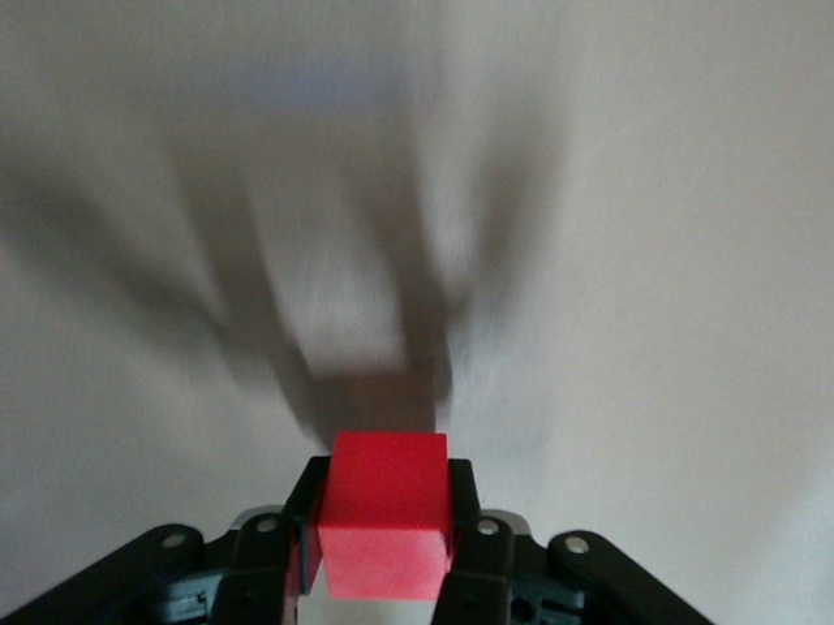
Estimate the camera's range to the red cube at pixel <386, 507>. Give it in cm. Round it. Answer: 13 centimetres.
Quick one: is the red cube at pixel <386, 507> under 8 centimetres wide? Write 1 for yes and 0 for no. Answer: 1
